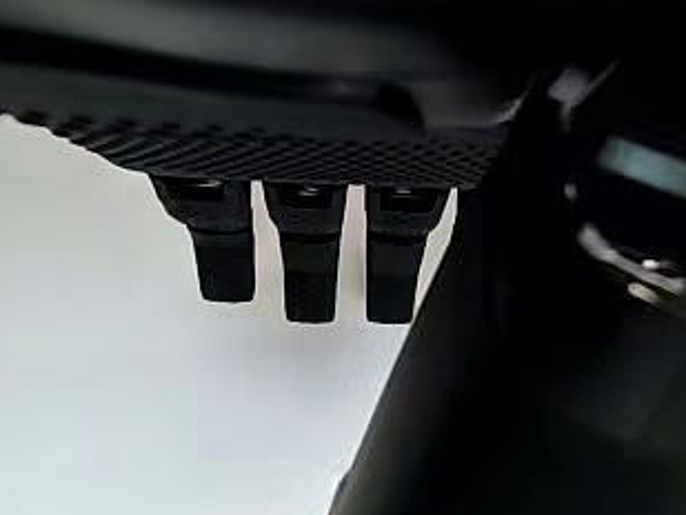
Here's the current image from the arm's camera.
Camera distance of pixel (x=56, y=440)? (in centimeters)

About 24.6 centimeters from the camera.

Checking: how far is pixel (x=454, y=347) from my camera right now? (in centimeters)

The depth is 7.1 centimeters.

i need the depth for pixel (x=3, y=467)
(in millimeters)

Somewhere near 248 millimeters.

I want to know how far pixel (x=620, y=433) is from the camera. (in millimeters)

Around 64 millimeters.

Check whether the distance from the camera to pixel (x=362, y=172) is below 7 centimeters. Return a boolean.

false

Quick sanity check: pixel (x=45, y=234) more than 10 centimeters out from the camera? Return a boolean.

true

